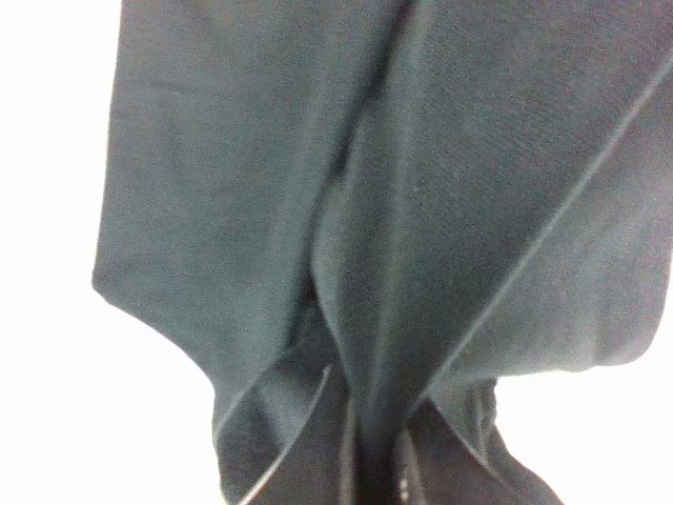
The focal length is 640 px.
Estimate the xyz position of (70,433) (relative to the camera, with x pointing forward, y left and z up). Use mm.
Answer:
(370, 152, -106)

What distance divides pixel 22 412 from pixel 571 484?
304 mm

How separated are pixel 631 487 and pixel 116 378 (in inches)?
10.11

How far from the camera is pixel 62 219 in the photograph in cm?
34.4

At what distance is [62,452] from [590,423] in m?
0.289

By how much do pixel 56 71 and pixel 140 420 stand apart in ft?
0.618

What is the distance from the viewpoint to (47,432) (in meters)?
0.377

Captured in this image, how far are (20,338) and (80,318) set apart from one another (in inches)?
1.87

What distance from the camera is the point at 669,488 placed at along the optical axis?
255 millimetres

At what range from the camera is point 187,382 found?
1.095 feet

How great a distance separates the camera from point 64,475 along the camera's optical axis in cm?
37.7

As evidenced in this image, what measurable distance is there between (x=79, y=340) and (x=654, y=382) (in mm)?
285

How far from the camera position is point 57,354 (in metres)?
0.363

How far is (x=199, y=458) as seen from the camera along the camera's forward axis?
340 mm

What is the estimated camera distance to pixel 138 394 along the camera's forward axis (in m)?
0.348

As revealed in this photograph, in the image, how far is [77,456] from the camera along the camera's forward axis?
1.219ft

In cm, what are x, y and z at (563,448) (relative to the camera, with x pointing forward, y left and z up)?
(26.8, -9.4, -8.3)

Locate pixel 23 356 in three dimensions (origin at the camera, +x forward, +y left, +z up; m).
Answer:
(0.373, 0.180, -0.062)
